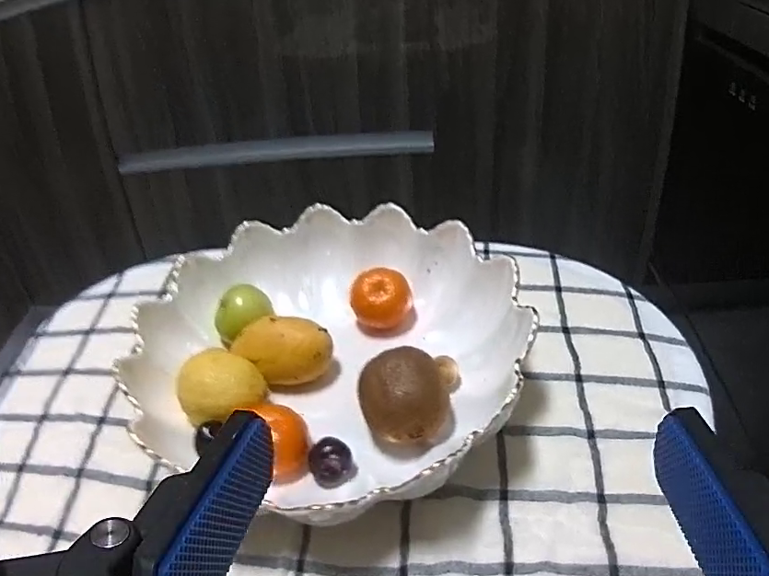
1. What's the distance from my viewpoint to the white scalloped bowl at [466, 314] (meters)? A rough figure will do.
0.43 meters
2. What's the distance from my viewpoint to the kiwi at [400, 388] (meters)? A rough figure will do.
0.34 meters
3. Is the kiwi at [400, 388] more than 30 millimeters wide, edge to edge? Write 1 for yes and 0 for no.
1
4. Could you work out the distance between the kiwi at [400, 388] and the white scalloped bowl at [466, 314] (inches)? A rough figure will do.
4 inches
